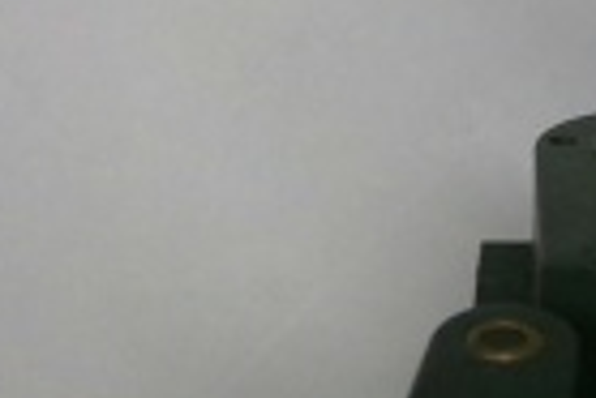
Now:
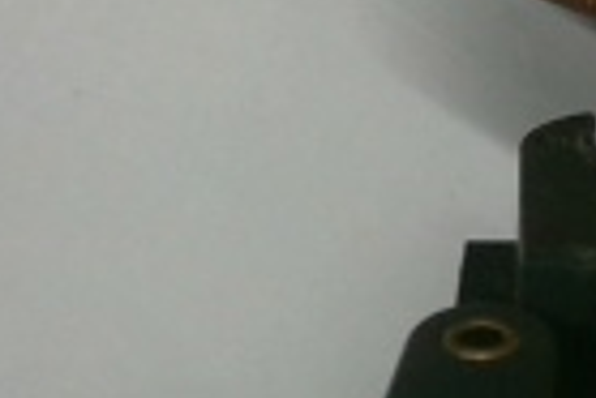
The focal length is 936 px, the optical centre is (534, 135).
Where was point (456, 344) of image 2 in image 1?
on the gripper
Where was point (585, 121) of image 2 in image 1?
on the gripper
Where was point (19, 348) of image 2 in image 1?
out of view
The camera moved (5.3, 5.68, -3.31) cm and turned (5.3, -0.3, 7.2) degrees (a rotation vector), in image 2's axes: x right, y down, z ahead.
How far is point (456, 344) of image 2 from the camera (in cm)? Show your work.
In image 1: it moves with the camera, so can't triangulate
Depth by eye ~ 6.9 cm
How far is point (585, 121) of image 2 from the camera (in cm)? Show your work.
In image 1: it moves with the camera, so can't triangulate
Depth by eye ~ 10.1 cm
